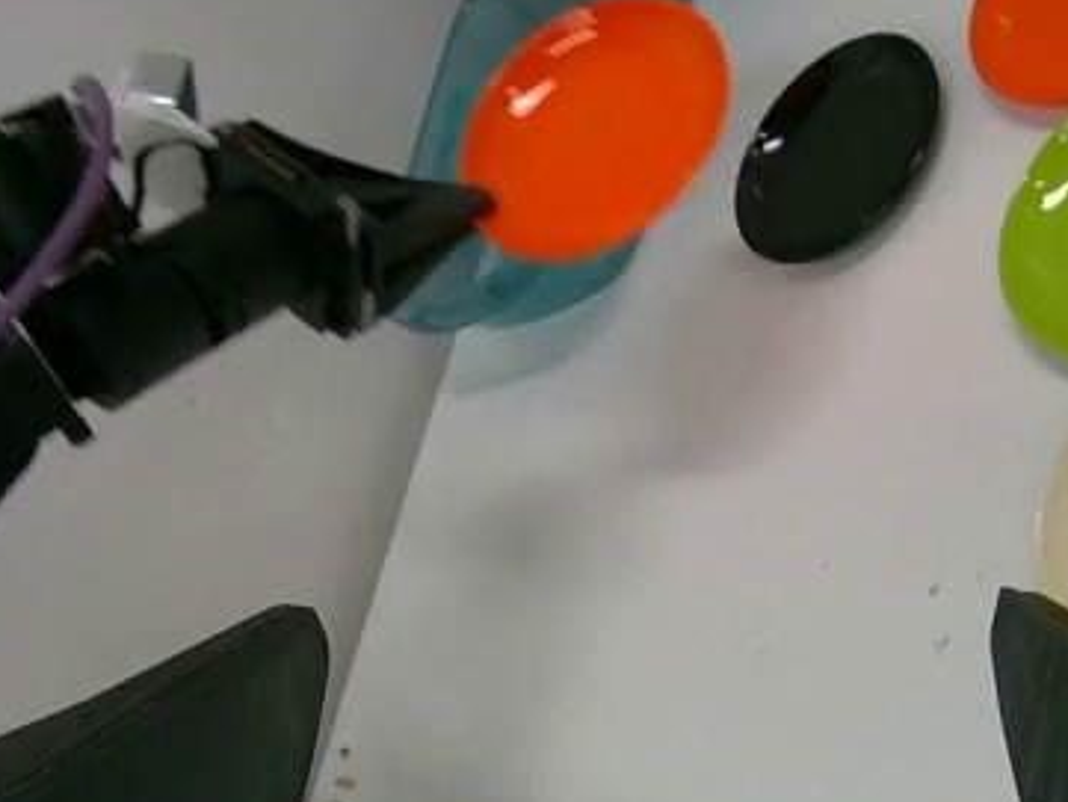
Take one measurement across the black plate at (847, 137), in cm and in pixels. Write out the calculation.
Actual size ≈ 14.9 cm
Edge pixels: (763, 257), (914, 41)
Size in the image = √((914 − 763)² + (257 − 41)²) = 264 px
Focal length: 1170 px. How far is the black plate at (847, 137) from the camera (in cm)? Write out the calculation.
Depth = focal length × actual size ÷ size in the image = 1170 × 14.9 ÷ 264 = 66.0 cm
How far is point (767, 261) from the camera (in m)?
0.712
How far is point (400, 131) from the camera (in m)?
1.001
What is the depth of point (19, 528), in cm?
78.6
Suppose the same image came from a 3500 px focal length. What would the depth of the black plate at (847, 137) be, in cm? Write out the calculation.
Depth = focal length × actual size ÷ size in the image = 3500 × 14.9 ÷ 264 = 197.5 cm
